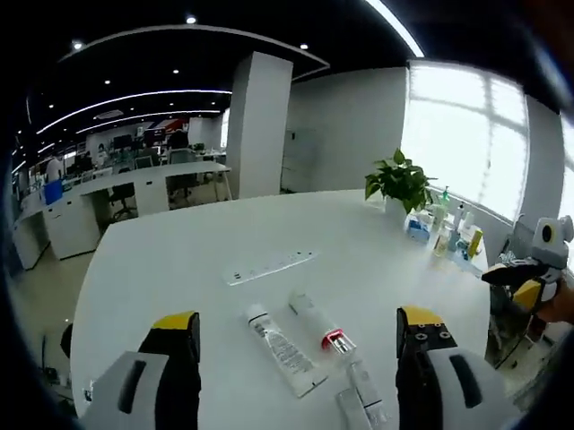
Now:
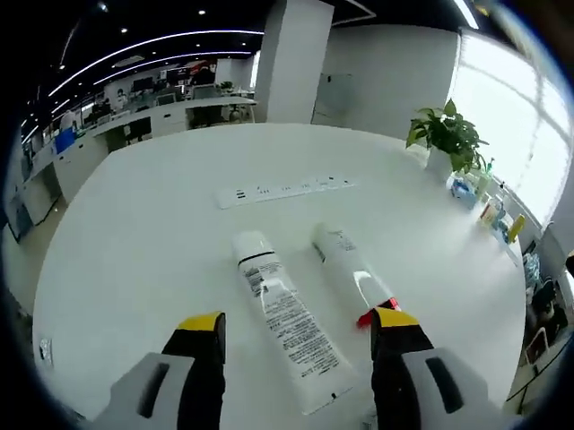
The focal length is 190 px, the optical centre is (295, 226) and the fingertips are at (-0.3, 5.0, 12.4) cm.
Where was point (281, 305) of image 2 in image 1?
[276, 340]
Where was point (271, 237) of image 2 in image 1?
[264, 305]
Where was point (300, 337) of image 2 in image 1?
[288, 354]
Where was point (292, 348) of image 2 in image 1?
[285, 360]
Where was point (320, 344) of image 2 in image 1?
[300, 357]
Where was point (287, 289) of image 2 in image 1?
[277, 332]
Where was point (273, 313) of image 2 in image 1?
[273, 344]
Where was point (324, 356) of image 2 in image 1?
[303, 363]
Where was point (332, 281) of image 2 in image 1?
[302, 325]
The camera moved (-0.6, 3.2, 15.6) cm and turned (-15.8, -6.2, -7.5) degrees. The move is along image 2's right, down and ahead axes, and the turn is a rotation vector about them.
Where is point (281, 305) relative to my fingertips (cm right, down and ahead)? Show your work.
Match in image 1: (276, 340)
Lens distortion: too large to triangulate
Depth by eye ≈ 15.6 cm
Right of the camera ≈ -1.3 cm
Down from the camera ≈ 6.9 cm
Offset = (right, down, depth) - fingertips = (-1.3, 6.9, 15.6) - (-0.3, 5.0, 12.4) = (-1.0, 1.9, 3.2) cm
Between the fingers? no
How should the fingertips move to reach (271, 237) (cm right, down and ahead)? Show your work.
Match in image 1: (264, 305)
Lens distortion: small
Corrected for the turn = (264, 305) rotated by (15.8, 6.2, 7.5) degrees = (280, 245)
Shift in x = 280 - 271 = 9 px, too small to triangulate
Depth by eye ≈ 24.2 cm
Right of the camera = (x - centre x) * depth / focal length = (271 - 295) * 24.2 / 190 = -3.1 cm
Down from the camera = (y - centre y) * depth / focal length = (237 - 226) * 24.2 / 190 = 1.4 cm
Offset = (right, down, depth) - fingertips = (-3.1, 1.4, 24.2) - (-0.3, 5.0, 12.4) = (-2.8, -3.6, 11.8) cm
Between the fingers? no
